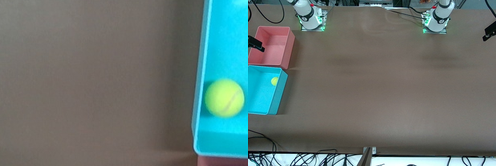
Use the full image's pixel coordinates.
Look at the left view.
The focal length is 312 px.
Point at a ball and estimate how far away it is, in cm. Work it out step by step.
Pixel: (224, 97)
Endpoints: (224, 79), (224, 117)
Size in the image = 117 - 79 = 38 px
True size ~ 6.0 cm
Depth = focal length * true size / size in the image = 312 * 6.0 / 38 = 49.3 cm
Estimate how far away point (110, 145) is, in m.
0.567
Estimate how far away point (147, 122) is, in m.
0.554
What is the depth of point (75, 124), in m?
0.561
